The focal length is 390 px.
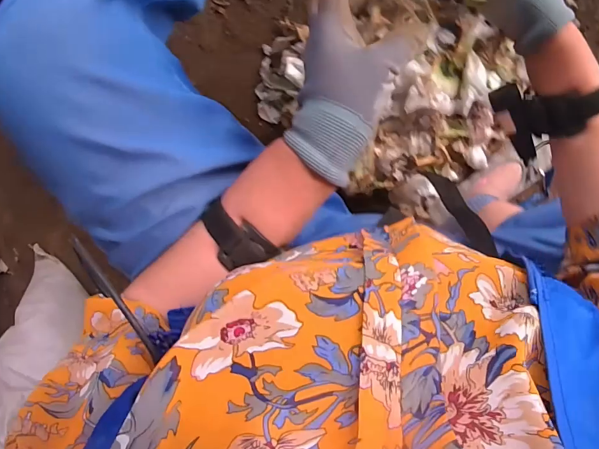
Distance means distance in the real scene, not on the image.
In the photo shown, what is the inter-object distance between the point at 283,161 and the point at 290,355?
0.134 m

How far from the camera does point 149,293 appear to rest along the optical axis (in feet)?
0.958

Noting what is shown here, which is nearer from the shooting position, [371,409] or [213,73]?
[371,409]

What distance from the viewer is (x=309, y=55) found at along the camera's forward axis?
257 millimetres

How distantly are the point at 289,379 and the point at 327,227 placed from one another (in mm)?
219

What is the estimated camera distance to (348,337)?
0.615 feet

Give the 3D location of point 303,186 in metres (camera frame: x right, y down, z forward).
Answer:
(0.002, -0.025, 0.267)

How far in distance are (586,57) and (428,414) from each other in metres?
0.275

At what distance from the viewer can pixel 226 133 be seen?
1.054ft

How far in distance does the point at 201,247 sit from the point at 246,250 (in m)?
0.038

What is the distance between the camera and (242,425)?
0.153 m

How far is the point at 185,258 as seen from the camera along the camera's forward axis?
0.955ft

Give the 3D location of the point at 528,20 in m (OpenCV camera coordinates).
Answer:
(0.168, -0.156, 0.231)

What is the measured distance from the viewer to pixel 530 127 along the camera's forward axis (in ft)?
0.919

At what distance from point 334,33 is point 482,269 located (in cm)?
18.2

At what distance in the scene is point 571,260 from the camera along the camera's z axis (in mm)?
277

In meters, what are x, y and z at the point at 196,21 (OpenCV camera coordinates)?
(-0.177, -0.297, 0.534)

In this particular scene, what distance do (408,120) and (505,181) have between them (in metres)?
0.190

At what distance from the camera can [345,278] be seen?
0.204 m
